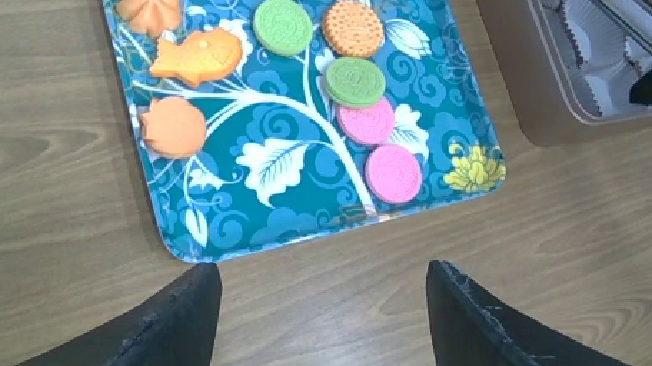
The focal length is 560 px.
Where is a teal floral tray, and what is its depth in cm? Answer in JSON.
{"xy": [282, 167], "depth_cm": 37.9}
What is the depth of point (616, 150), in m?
0.51
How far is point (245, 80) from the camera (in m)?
0.39
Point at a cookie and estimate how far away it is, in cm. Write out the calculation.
Pixel: (283, 25)
Edges: (259, 4), (304, 49)
Span in the image = √((304 - 259)² + (49 - 4)²) = 64 px
Physical span ≈ 4.4 cm
Distance = focal length · physical span / span in the image = 560 · 4.4 / 64 = 38.5 cm
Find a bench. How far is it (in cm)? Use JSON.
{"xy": [10, 147], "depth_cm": 32.3}
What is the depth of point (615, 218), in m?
0.49
